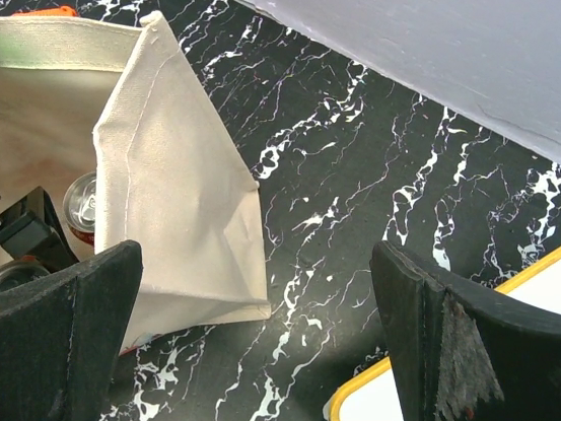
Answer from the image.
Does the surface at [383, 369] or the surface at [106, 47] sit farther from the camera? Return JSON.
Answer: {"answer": "surface at [383, 369]"}
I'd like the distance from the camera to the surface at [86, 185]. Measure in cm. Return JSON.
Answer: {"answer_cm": 33.0}
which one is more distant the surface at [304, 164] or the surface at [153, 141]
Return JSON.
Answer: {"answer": "surface at [304, 164]"}
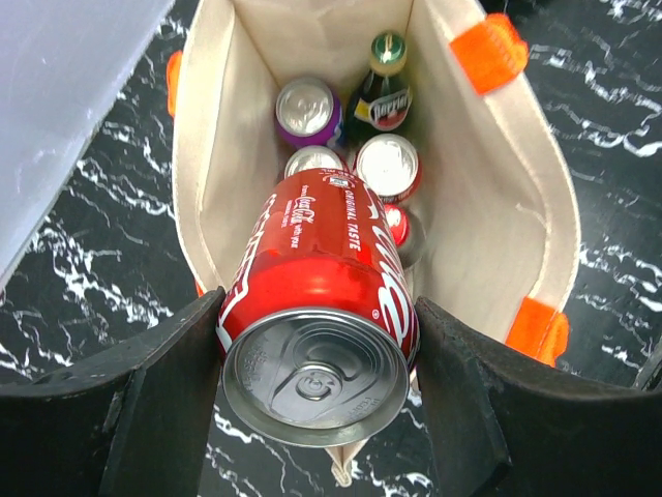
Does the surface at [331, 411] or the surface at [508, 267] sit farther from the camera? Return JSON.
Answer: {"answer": "surface at [508, 267]"}
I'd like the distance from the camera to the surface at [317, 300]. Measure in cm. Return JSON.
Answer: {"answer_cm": 10.3}
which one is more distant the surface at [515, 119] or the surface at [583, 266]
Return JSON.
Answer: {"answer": "surface at [583, 266]"}
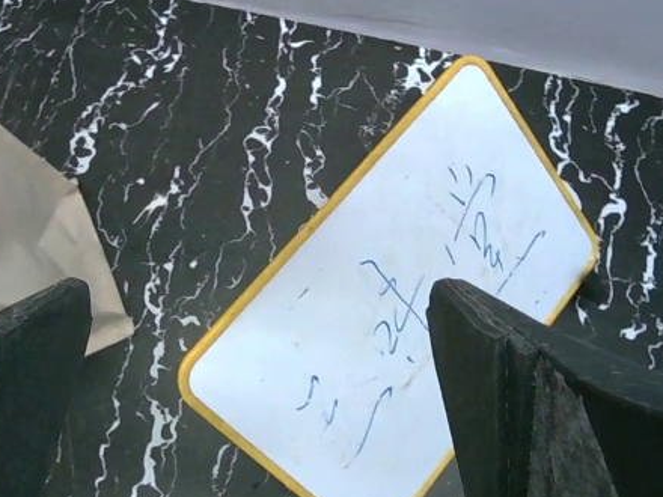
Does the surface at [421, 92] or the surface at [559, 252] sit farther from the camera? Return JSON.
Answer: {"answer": "surface at [421, 92]"}
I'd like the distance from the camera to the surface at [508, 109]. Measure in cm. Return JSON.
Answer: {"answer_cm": 42.8}
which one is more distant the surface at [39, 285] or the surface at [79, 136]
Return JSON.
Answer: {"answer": "surface at [79, 136]"}
